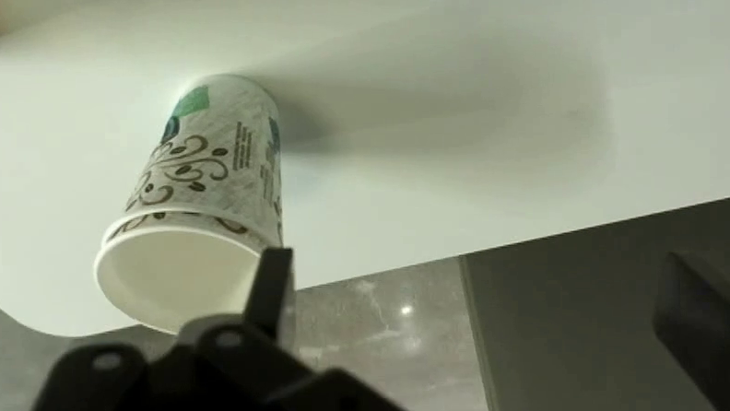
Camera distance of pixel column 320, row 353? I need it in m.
2.161 m or so.

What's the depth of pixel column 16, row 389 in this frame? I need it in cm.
225.9 cm from the camera.

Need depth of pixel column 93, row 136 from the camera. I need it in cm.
Maybe 41.2 cm.

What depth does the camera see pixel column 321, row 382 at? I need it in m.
0.096 m.

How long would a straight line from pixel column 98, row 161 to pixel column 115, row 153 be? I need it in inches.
It's about 0.6 in.

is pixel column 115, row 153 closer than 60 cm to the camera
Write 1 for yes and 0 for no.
1

